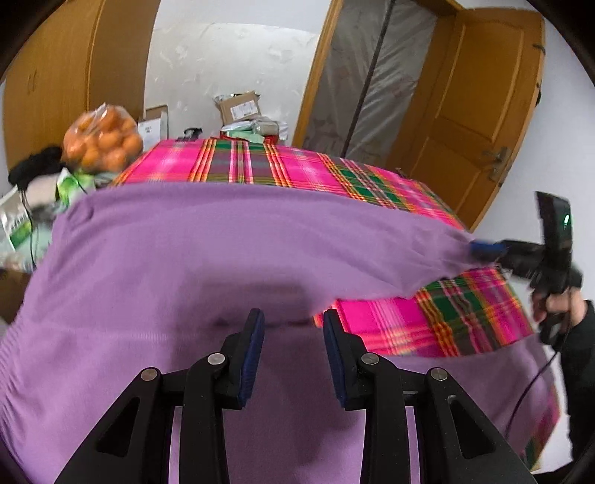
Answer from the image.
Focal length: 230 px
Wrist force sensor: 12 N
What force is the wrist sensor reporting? 12 N
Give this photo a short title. Grippers Handling a Purple Garment
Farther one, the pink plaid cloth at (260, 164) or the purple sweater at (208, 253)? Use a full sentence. Between the pink plaid cloth at (260, 164) and the purple sweater at (208, 253), the object deeper in the scene is the pink plaid cloth.
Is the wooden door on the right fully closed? No, the door is standing open.
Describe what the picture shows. A purple garment lies spread over a bright plaid cloth while a hand-held black gripper holds one end of it, with a bag of orange fruit and an open wooden door in the background.
